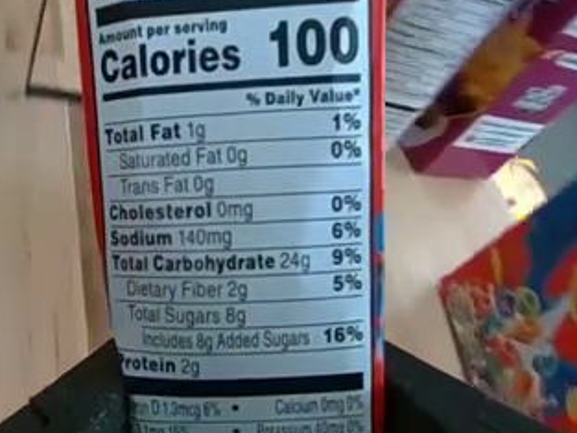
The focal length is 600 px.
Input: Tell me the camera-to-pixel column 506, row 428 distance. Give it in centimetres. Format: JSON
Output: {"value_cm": 7.0}
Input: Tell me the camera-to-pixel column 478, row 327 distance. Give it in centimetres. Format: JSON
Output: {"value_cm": 21.9}
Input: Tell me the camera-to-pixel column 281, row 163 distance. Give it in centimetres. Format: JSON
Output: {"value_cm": 7.2}
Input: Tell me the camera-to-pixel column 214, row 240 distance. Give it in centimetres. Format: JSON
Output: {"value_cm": 7.2}
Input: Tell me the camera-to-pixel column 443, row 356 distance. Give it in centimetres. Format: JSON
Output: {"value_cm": 21.9}
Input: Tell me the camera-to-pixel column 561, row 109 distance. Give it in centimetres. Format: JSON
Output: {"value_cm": 26.7}
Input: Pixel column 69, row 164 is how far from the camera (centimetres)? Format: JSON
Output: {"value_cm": 38.1}
